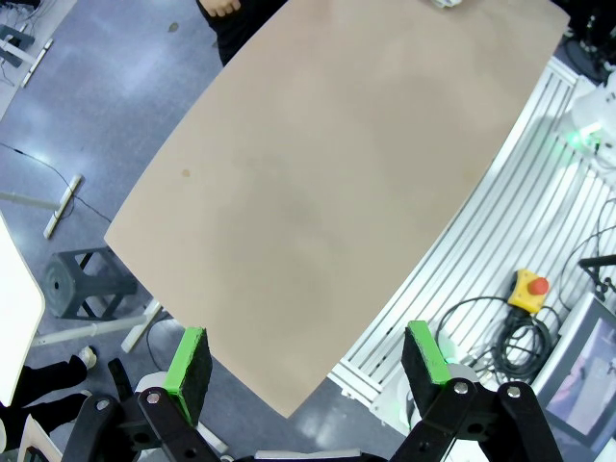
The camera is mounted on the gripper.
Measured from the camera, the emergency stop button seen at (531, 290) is 62.3 cm away.
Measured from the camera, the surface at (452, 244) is 74.3 cm away.
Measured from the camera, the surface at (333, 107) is 67.8 cm away.
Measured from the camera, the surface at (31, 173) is 200.3 cm away.
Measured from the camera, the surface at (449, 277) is 73.8 cm away.
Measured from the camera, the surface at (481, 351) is 70.5 cm away.
